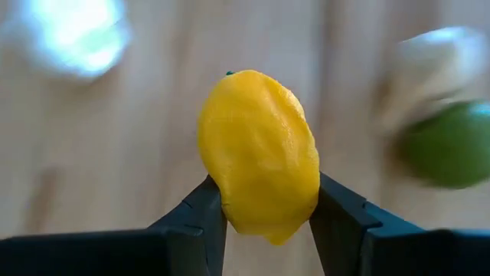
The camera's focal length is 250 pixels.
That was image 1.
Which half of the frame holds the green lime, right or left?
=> right
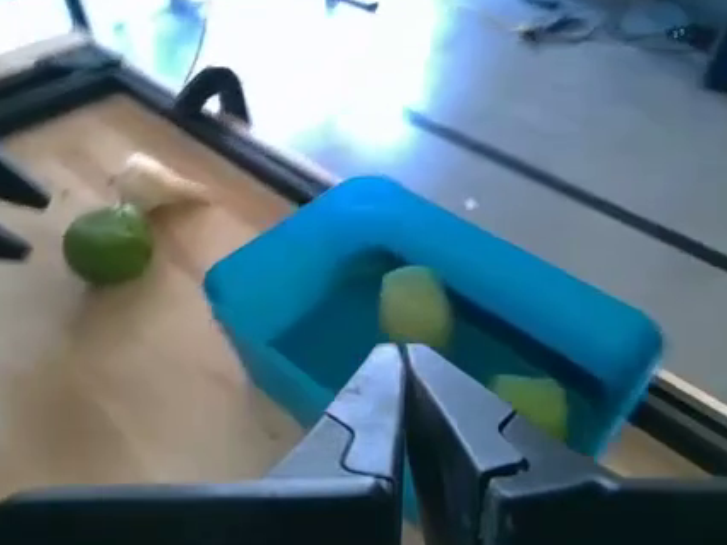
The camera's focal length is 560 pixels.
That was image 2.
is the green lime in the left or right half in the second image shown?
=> left
